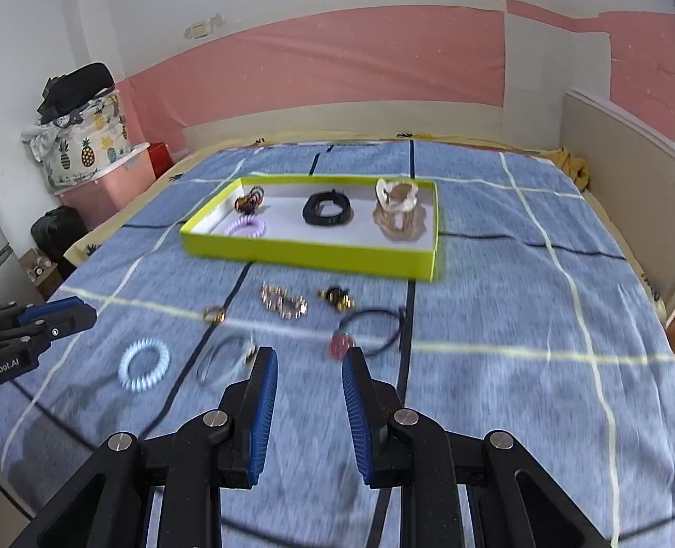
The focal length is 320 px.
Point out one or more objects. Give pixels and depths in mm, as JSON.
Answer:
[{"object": "blanket", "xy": [517, 345], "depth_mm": 219}]

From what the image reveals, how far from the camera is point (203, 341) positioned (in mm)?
245

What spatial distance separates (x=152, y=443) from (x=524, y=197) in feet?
1.619

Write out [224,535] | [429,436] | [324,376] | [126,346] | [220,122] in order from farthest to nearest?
[220,122]
[126,346]
[324,376]
[224,535]
[429,436]

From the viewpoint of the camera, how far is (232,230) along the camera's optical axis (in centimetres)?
37.2

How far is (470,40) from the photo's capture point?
0.997m

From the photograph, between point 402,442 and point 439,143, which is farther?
point 439,143

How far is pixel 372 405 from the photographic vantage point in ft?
0.278

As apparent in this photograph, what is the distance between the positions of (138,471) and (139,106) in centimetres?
219.8

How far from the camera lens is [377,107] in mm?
1321

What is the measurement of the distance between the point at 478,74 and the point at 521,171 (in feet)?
3.239

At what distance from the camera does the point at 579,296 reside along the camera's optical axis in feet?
0.802

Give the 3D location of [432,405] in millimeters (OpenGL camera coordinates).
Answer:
(64, -86, -191)

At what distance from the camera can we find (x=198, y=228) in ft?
1.188

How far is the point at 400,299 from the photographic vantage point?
268 millimetres

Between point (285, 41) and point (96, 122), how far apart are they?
951 mm

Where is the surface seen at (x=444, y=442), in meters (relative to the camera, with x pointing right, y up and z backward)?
(0.027, -0.041, -0.067)

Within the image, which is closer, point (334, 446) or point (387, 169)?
point (334, 446)
